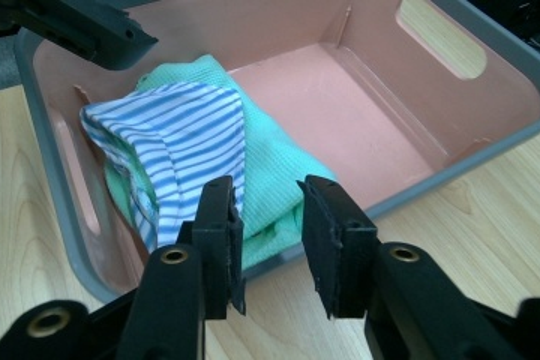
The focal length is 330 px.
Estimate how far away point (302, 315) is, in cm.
19.9
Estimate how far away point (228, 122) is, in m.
0.230
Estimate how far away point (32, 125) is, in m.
0.261
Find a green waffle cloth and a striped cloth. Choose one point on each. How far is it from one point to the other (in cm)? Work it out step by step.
Green waffle cloth: pixel (279, 164), depth ≈ 21.2 cm
Striped cloth: pixel (167, 131), depth ≈ 22.9 cm
Offset across the image ≈ 8.1 cm
Depth offset = 22.9 - 21.2 = 1.7 cm
Straight-line distance = √(offset across the image² + depth offset²) = √(8.1² + 1.7²) = 8.3 cm
